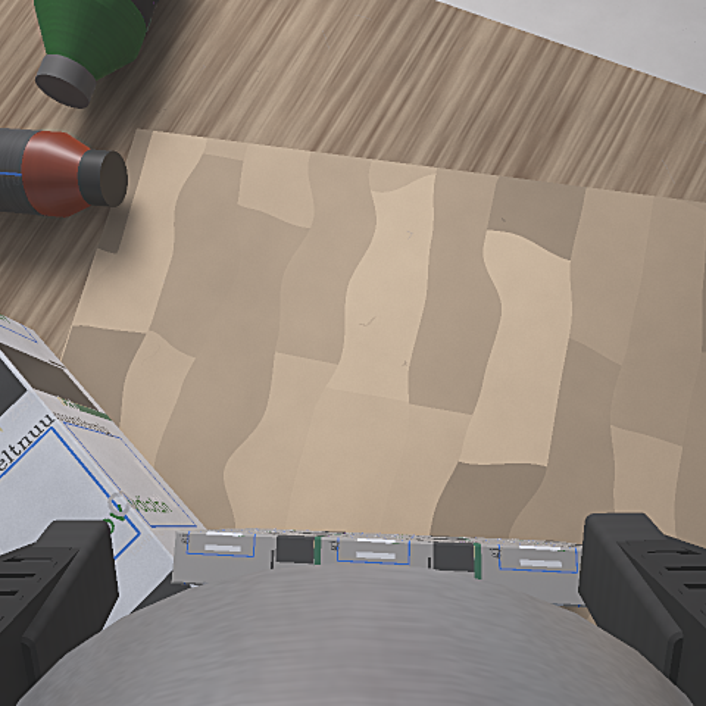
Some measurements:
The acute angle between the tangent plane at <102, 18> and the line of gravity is 32 deg.
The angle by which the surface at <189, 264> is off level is 0 deg.
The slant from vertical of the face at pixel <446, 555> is 90 deg.
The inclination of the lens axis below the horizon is 74 deg.
